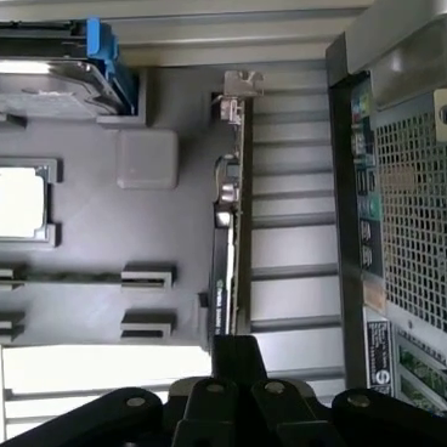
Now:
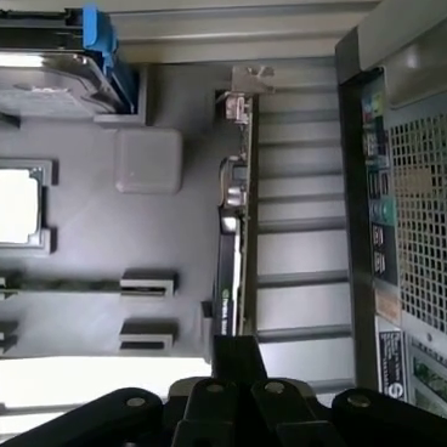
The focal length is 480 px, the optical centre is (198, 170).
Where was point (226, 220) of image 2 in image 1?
[220, 215]
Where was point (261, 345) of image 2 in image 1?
[255, 334]
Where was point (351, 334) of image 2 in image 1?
[341, 324]
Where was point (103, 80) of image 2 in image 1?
[105, 85]
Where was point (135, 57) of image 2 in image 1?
[135, 61]
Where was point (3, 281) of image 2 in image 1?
[10, 273]
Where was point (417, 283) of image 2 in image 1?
[400, 274]
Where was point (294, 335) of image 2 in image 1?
[287, 325]
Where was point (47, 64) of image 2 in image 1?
[54, 71]
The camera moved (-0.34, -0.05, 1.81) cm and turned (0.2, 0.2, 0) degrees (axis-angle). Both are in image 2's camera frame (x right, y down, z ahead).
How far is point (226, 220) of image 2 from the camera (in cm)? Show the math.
In image 1: (220, 215)
Lens distortion: small
With the camera's turn undone = (220, 215) rotated by (-0.2, -0.2, 0) degrees = (218, 217)
Parallax in x = 218 - 226 = -8 px, too small to triangulate
Depth by eye ≈ 26.4 cm
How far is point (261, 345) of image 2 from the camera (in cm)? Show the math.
In image 1: (255, 334)
Lens distortion: small
With the camera's turn undone = (255, 334) rotated by (-0.2, -0.2, 0) degrees = (253, 336)
Parallax in y = 336 - 345 = -9 px, too small to triangulate
Depth by eye ≈ 34.5 cm
